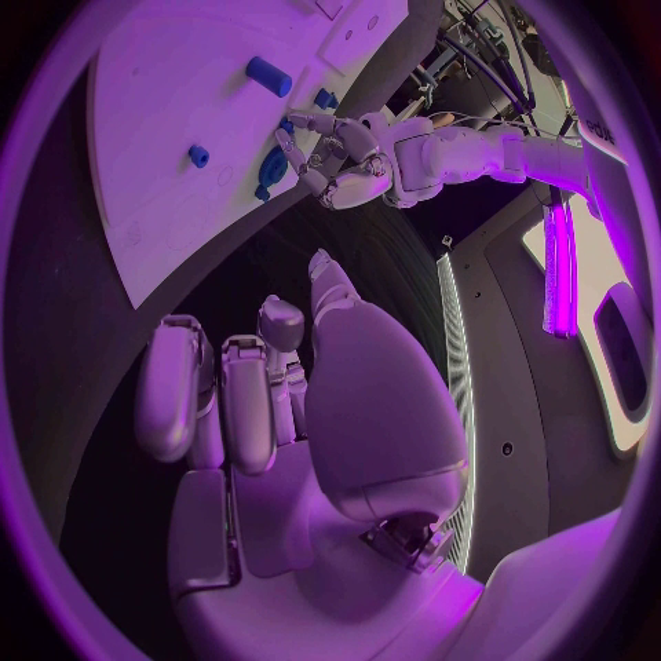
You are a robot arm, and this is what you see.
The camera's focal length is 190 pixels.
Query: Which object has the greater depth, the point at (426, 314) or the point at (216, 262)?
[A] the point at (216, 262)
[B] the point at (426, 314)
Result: [B] the point at (426, 314)
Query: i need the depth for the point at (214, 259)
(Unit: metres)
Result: 0.3 meters
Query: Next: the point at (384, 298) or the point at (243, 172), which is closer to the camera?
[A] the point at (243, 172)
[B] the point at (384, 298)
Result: [A] the point at (243, 172)
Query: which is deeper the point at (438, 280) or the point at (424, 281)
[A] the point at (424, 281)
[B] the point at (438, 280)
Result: [B] the point at (438, 280)
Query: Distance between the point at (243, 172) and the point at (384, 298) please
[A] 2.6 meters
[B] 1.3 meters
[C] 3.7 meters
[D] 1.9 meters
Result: [B] 1.3 meters
